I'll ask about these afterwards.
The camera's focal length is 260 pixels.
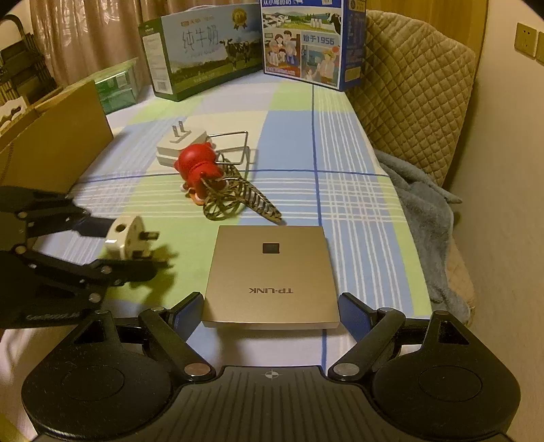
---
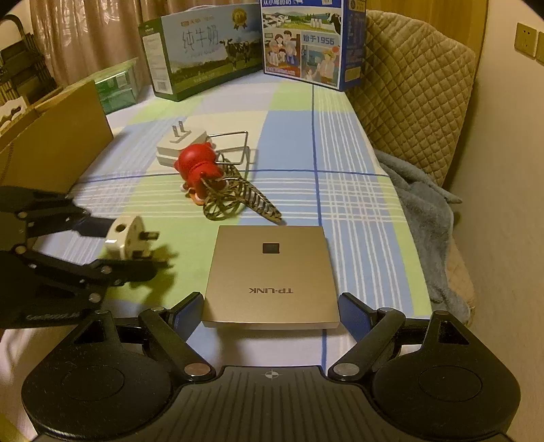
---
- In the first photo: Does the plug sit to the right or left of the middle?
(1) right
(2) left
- 2
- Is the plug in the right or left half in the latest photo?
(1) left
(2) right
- 1
